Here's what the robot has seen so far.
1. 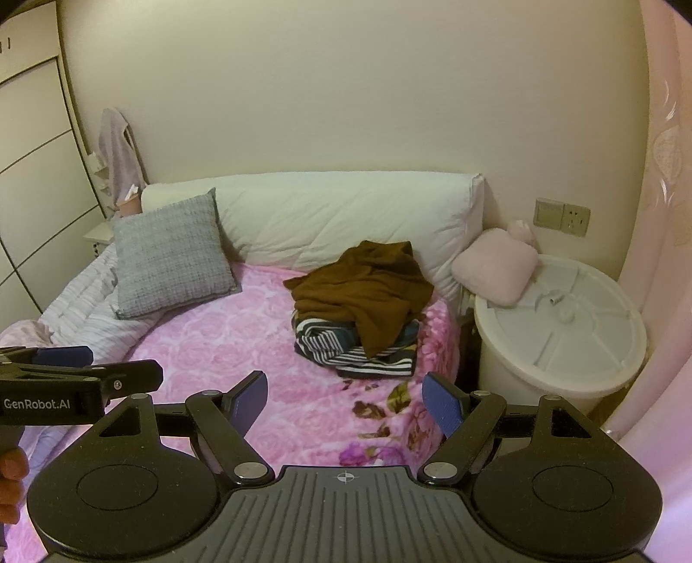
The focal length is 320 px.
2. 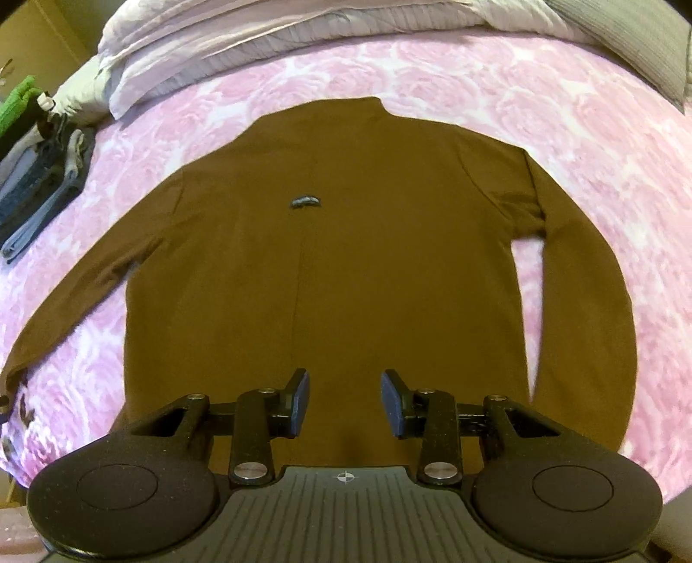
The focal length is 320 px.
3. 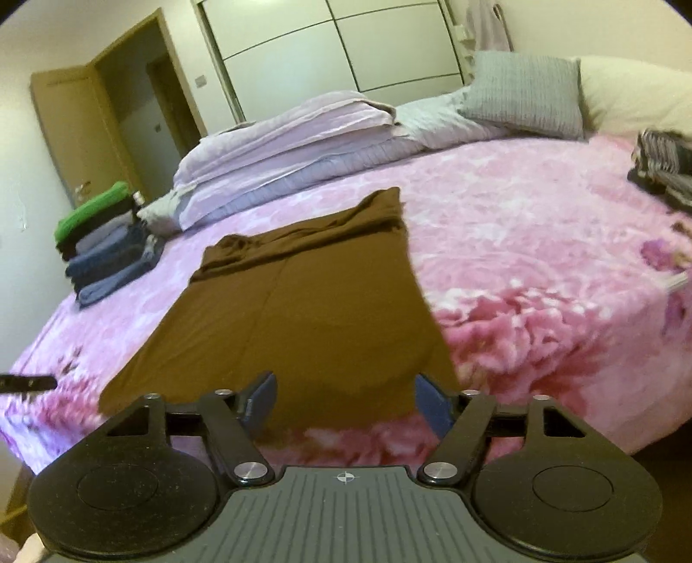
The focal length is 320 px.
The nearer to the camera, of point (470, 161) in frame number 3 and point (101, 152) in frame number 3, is point (470, 161) in frame number 3.
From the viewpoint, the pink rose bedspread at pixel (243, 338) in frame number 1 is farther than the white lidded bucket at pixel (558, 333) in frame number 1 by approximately 208 millimeters.
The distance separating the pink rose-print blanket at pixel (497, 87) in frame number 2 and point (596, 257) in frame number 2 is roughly 311 millimeters.
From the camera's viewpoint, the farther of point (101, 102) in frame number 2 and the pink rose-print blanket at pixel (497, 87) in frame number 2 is point (101, 102) in frame number 2.
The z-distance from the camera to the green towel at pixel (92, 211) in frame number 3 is 719 millimeters.
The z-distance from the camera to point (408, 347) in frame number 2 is 253 millimeters.
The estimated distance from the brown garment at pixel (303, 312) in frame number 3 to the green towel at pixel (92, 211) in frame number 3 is 819 millimeters.
